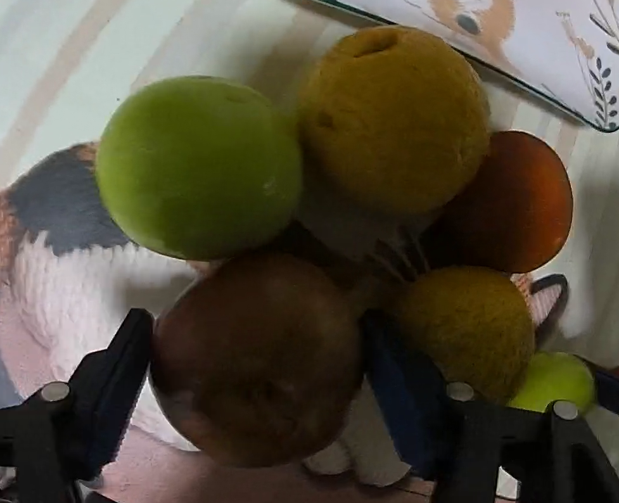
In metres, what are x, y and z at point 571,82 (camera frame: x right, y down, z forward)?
(0.149, -0.086, 0.164)

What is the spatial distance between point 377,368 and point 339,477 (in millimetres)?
95

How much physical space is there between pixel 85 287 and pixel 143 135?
0.08m

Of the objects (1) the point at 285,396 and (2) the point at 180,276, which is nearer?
(1) the point at 285,396

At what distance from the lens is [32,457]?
1.96 inches

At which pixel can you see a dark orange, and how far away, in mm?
(512,203), 113 mm

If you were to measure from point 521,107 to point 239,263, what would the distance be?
160mm

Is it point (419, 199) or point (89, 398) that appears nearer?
point (89, 398)

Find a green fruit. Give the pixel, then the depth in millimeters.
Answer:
[197, 168], 86 millimeters

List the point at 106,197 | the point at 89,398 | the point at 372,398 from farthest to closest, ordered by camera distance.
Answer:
the point at 372,398 → the point at 106,197 → the point at 89,398

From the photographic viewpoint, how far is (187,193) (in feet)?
0.29

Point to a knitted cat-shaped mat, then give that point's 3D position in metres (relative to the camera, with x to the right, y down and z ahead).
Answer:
(61, 288), at (-0.095, 0.017, 0.129)

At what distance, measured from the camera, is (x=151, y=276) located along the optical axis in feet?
0.45

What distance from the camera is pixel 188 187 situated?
0.286 ft

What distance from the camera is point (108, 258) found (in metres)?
0.13

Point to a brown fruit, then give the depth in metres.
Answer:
(256, 359), 0.093 metres

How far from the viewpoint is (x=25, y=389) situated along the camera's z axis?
0.419 feet

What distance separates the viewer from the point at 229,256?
108mm

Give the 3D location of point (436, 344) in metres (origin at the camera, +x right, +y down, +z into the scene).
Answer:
(0.039, 0.028, 0.111)

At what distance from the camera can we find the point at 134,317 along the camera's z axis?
10.1cm

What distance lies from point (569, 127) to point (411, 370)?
177 millimetres
